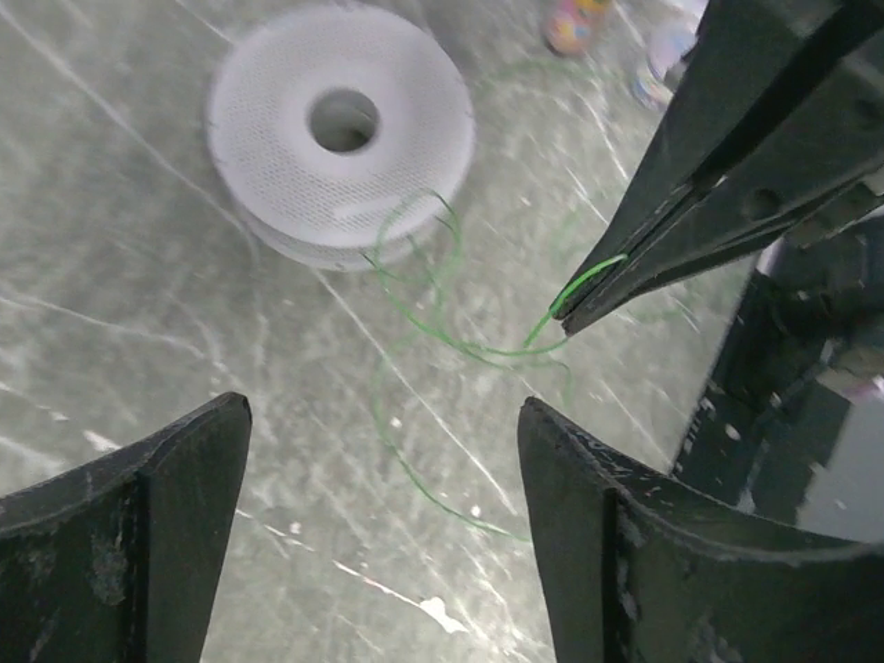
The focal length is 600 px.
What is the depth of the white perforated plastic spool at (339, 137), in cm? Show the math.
Actual size ~ 19.8 cm
Edge pixels: (234, 195), (458, 72)
Apparent size = sqrt((458 - 234)**2 + (195 - 72)**2) = 256 px
Depth = focal length * actual size / apparent size = 600 * 19.8 / 256 = 46.4 cm
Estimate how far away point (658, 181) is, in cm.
17.1
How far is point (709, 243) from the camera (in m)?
0.169
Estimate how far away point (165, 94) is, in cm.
50.7
